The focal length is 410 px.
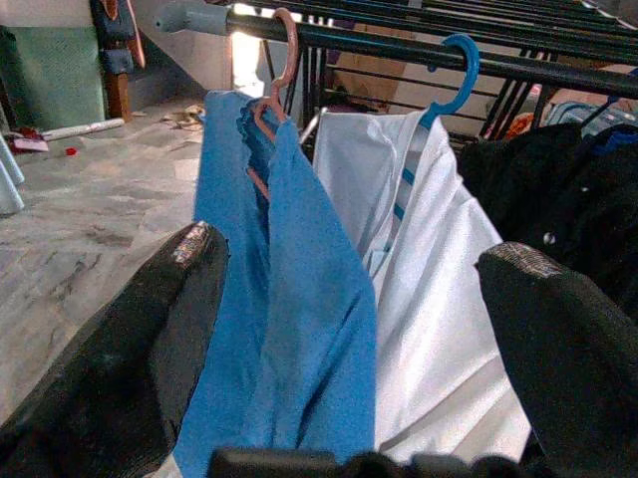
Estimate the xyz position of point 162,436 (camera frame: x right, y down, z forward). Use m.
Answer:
(-0.026, 0.034, 0.068)

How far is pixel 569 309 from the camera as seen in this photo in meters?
0.070

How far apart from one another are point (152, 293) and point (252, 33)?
1.151 feet

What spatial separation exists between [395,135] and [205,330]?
31.2 cm

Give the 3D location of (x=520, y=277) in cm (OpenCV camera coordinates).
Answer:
(4.2, 0.9, 8.3)

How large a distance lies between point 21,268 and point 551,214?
1.371 metres

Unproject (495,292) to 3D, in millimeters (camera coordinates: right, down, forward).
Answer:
(41, 13, 94)

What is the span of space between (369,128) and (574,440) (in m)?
0.341

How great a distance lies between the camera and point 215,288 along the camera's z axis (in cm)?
8.9

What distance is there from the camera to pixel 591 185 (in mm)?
383

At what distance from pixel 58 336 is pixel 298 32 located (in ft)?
3.393

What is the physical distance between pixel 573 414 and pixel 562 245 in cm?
37.2

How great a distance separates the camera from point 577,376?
68 millimetres

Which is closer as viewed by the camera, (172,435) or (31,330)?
(172,435)

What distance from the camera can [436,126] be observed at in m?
0.334

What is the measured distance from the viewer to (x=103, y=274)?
1.218 meters

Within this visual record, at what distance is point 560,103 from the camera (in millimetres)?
998

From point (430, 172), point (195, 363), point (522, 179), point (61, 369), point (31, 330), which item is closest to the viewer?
point (61, 369)

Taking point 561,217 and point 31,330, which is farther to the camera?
point 31,330

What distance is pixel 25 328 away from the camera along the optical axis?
1.038m

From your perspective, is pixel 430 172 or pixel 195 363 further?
pixel 430 172

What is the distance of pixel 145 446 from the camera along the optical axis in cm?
6.5

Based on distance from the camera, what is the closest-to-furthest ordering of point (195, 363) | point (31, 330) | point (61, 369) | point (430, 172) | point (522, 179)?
point (61, 369) → point (195, 363) → point (430, 172) → point (522, 179) → point (31, 330)
